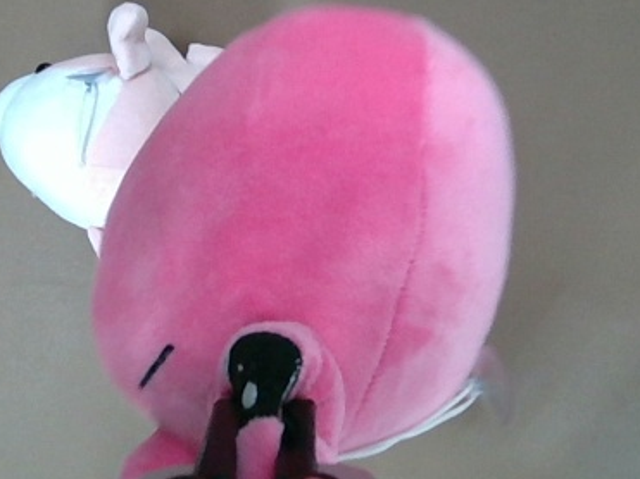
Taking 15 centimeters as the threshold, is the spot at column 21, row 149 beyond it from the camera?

yes

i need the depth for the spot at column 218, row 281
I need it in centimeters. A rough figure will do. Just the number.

18

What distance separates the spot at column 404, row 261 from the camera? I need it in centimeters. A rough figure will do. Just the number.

17

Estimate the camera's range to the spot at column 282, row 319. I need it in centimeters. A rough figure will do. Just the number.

17

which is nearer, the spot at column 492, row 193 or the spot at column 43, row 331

spot at column 492, row 193

